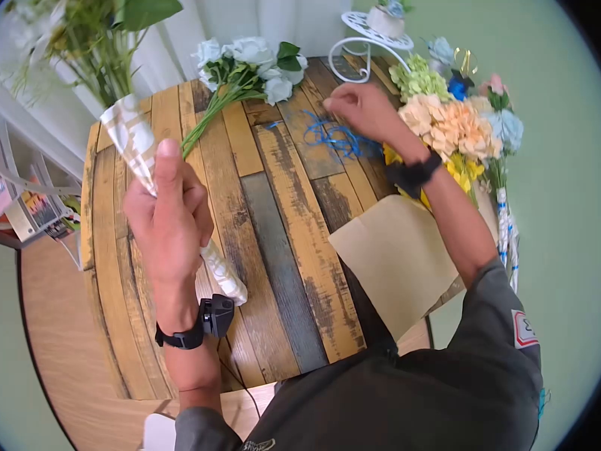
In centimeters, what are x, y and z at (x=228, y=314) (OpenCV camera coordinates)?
(-8.5, 10.7, 25.2)

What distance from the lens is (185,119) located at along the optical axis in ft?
1.66

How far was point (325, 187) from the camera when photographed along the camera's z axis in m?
0.48

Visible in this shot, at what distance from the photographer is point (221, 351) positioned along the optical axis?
363 millimetres

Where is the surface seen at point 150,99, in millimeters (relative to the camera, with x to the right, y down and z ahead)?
(-457, -394, 525)

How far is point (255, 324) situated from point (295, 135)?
0.42 meters

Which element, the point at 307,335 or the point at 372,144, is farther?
the point at 372,144

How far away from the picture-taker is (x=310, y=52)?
0.62 metres

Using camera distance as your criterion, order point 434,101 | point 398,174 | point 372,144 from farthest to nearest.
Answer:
point 372,144 → point 434,101 → point 398,174

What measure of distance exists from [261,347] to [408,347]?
996 mm

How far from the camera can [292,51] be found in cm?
43.8

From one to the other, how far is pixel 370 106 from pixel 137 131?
291 mm

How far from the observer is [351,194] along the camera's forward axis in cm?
48.2

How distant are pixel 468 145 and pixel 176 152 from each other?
19.96 inches

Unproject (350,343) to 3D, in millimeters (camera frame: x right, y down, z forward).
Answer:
(101, 227, 400)

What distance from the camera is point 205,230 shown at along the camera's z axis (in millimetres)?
196

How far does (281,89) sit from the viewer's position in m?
0.49

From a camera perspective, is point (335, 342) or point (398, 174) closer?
point (398, 174)

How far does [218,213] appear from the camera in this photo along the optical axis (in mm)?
440

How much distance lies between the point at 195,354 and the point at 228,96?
0.53m

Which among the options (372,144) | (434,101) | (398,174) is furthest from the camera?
(372,144)

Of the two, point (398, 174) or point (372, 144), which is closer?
point (398, 174)

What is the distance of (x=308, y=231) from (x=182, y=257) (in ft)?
1.00
